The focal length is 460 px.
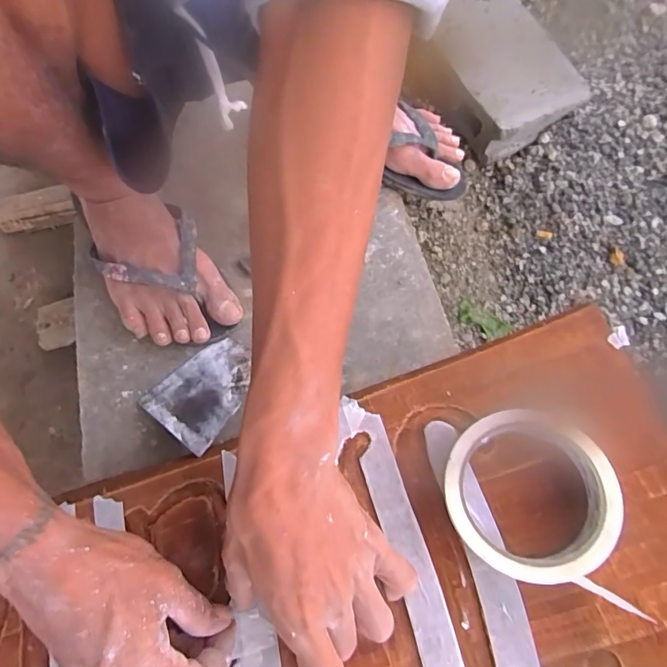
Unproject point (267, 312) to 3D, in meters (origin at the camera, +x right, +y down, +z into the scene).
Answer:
(-0.033, -0.010, 0.229)

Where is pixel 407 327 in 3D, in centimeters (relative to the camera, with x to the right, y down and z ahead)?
(7.3, -0.6, 46.2)

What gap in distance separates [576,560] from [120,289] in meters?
0.41

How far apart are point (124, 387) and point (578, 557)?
1.236 feet

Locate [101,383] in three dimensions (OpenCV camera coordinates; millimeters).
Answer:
(-216, 47, 427)

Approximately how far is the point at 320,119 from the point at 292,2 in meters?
0.05

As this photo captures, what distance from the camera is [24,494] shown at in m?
0.24

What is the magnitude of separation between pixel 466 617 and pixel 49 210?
106.0 cm

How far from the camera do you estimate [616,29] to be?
3.196 feet

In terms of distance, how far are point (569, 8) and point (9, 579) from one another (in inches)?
50.83

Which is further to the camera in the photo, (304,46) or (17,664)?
(17,664)

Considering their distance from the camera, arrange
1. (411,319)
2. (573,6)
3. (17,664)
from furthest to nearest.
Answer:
(573,6) > (411,319) > (17,664)

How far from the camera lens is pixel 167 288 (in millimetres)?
424

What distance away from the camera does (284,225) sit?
0.21 metres

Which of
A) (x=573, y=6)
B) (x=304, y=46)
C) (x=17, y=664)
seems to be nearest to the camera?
(x=304, y=46)

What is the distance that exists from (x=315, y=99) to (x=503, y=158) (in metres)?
0.81

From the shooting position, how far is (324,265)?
0.22 metres

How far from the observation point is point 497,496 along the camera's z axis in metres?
0.31

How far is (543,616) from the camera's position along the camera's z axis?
0.916 ft

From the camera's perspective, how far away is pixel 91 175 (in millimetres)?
362

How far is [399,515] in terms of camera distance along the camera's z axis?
31.4cm

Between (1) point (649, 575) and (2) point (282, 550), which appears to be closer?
(2) point (282, 550)

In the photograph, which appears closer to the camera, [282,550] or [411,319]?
[282,550]
